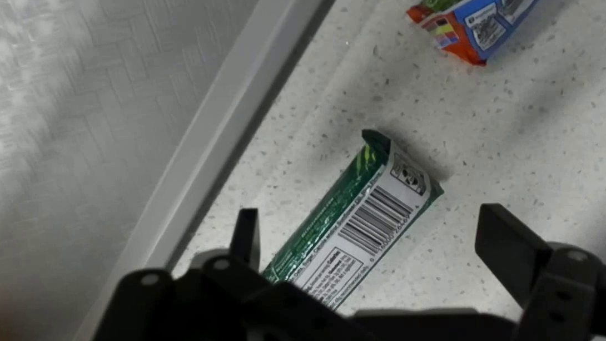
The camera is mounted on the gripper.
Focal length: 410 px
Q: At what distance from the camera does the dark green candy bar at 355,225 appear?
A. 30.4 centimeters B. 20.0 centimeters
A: B
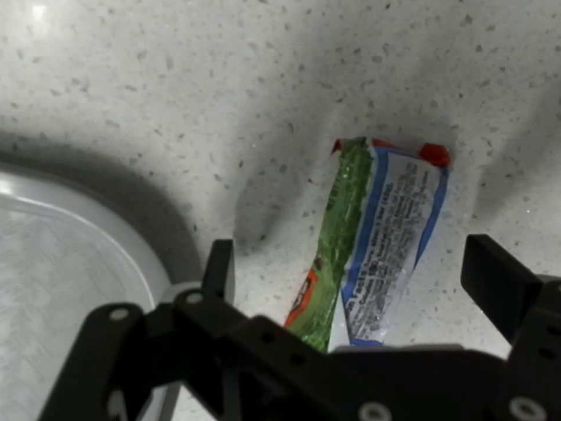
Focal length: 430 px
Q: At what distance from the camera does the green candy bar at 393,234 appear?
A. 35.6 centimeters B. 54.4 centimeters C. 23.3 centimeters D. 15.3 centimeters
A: D
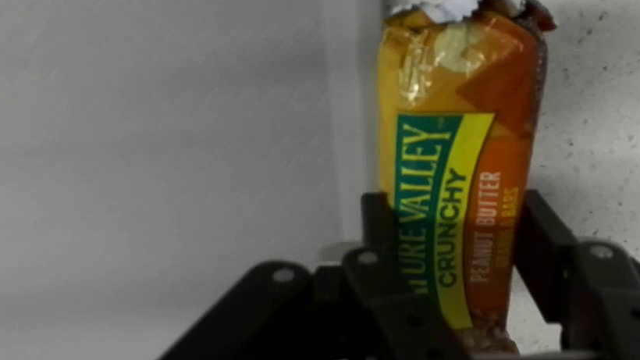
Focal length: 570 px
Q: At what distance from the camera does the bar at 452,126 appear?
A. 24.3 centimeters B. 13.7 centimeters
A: B
